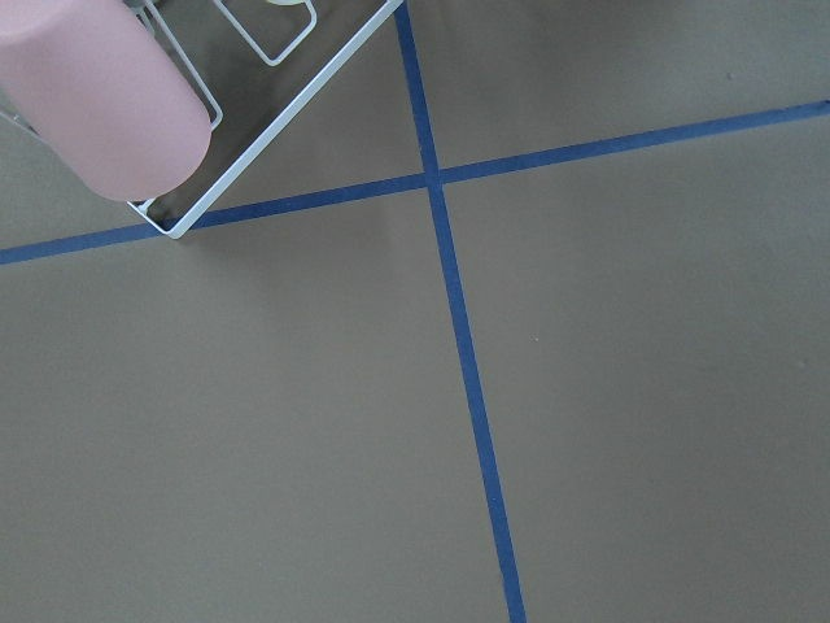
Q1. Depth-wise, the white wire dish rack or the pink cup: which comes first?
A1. The pink cup.

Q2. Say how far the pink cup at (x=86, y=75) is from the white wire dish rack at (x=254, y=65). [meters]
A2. 0.162 m.

